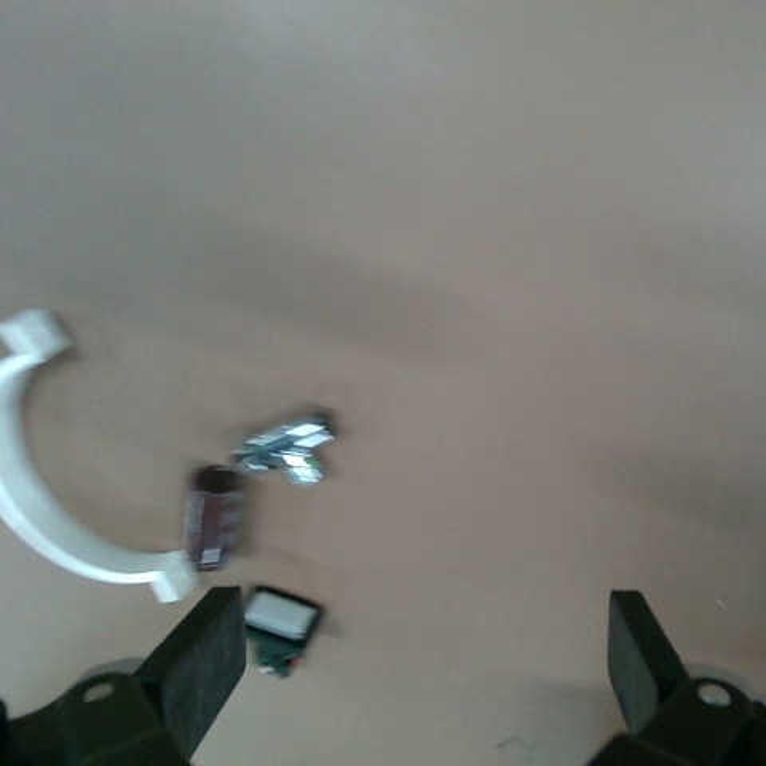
distance camera the white curved clip near (13, 479)
Measure in centimetres. No need to be exact.

40 centimeters

left or right of the jaws: the small brown block near (216, 516)

left

How far should the hand move laterally to line up with the white curved clip near (13, 479), in centimetres? No need to be exact.

28 centimeters left

After a 50 centimeters push forward along its pointing axis, is the end effector still shy of the small brown block near (216, 516)? Reply YES or NO.

NO

